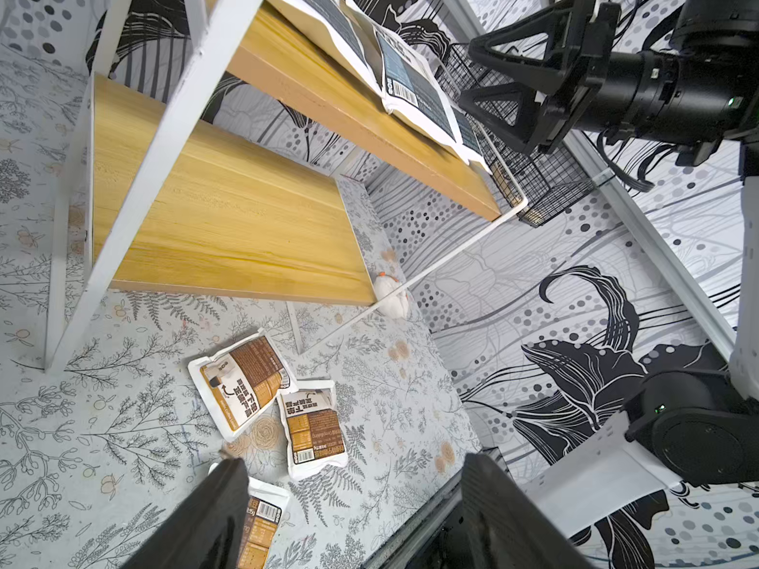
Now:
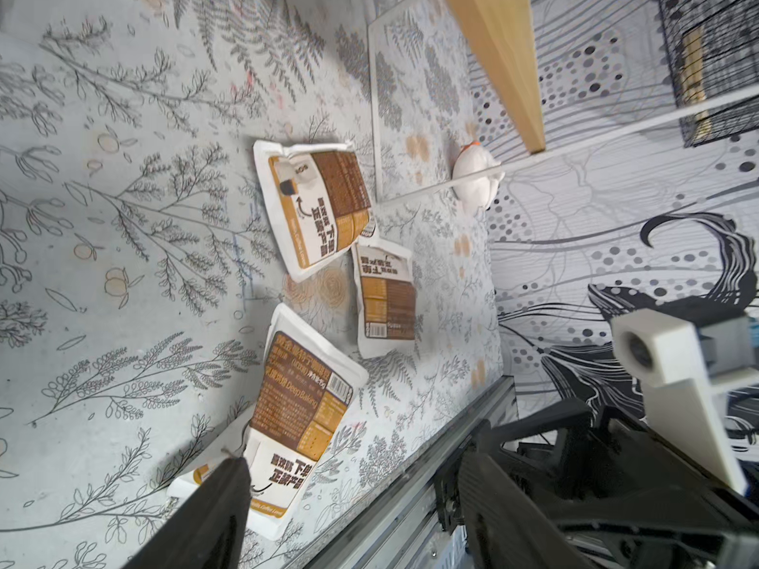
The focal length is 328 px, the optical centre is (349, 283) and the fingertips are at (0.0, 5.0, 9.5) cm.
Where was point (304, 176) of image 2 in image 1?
[226, 369]
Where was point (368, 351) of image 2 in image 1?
[300, 474]
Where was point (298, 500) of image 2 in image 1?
out of view
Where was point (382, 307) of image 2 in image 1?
[307, 436]
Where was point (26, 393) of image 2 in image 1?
[60, 567]
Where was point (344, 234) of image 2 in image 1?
[262, 396]
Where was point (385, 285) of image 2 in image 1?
[307, 418]
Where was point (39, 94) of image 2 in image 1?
[63, 395]
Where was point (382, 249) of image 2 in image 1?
[305, 389]
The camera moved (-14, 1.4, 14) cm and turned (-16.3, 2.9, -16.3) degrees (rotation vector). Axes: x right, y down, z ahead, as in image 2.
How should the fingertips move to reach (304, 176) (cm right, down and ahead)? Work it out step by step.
In image 1: (226, 369)
Lens distortion: small
Without the rotation = (226, 369) rotated by (16.3, -2.9, 16.3) degrees = (203, 236)
Parallax in x = 203 - 304 = -101 px
Pixels from centre = 203 - 349 = -146 px
Depth = (focal length * move right - pixels from centre * move ahead) / parallax = (328 * (-14) - (-146) * 14) / (-101) = (-4592 - (-2044)) / (-101) = -2548 / (-101) = 25.2 cm
Right of the camera ~ -3.5 cm
Down from the camera ~ -7.7 cm
Offset = (right, down, depth) - fingertips = (-3.5, -7.7, 25.2) - (0.0, 5.0, 9.5) = (-3.5, -12.7, 15.7) cm
Between the fingers? no
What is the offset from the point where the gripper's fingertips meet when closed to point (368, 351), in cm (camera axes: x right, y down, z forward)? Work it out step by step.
In image 1: (300, 474)
Lens distortion: small
Without the rotation = (300, 474) rotated by (16.3, -2.9, 16.3) degrees = (254, 346)
Parallax in x = 254 - 368 = -114 px
Pixels from centre = 254 - 349 = -95 px
Depth = (focal length * move right - pixels from centre * move ahead) / parallax = (328 * (-14) - (-95) * 14) / (-114) = (-4592 - (-1330)) / (-114) = -3262 / (-114) = 28.6 cm
Right of the camera ~ 1.6 cm
Down from the camera ~ 5.5 cm
Offset = (right, down, depth) - fingertips = (1.6, 5.5, 28.6) - (0.0, 5.0, 9.5) = (1.6, 0.5, 19.1) cm
Between the fingers? no
